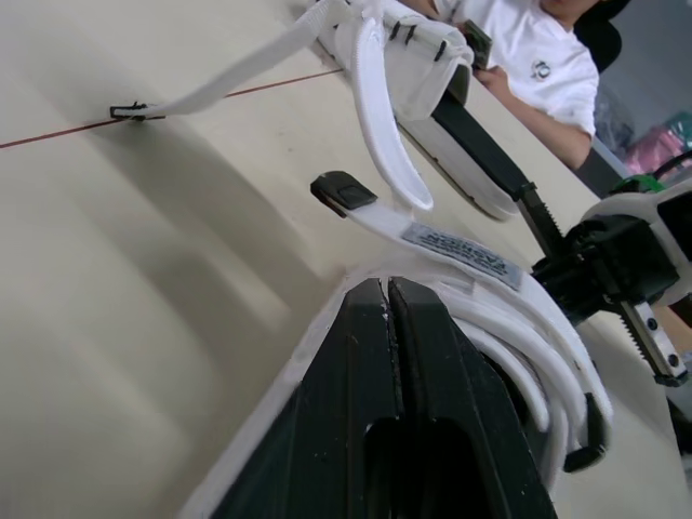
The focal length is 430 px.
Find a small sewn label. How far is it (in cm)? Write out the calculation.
Position in the image: (455, 248)
Opposite edges: (408, 227), (520, 277)
Apparent size = sqrt((520 - 408)^2 + (277 - 227)^2) = 123 px
Real size ≈ 3.6 cm
Depth = focal length * real size / apparent size = 430 * 3.6 / 123 = 12.6 cm
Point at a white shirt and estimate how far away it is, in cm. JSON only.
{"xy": [548, 65], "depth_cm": 104.5}
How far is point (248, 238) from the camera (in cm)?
17.9
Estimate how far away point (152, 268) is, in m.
0.145
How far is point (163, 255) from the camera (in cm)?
15.1
